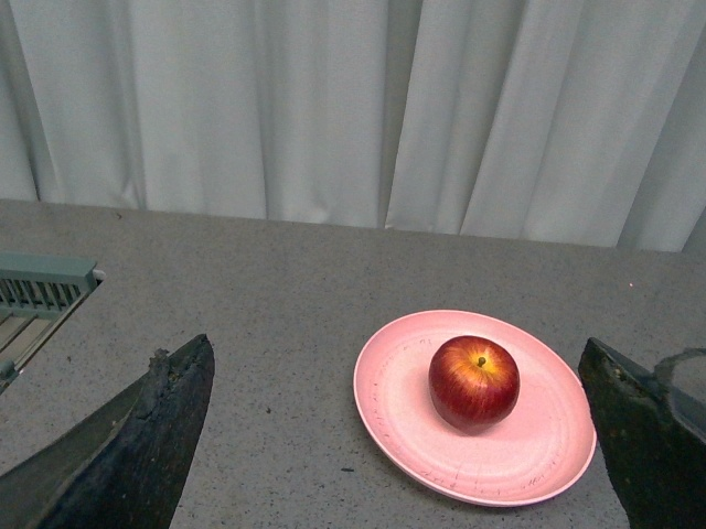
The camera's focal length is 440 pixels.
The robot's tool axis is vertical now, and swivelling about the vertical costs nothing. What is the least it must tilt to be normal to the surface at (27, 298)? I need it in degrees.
85
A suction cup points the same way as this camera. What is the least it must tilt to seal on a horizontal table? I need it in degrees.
57
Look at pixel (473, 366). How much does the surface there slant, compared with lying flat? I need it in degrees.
12
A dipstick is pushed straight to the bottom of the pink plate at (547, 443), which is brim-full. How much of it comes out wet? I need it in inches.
0.8
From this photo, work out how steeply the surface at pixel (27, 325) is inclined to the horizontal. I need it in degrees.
8
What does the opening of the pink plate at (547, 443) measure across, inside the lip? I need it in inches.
8.4
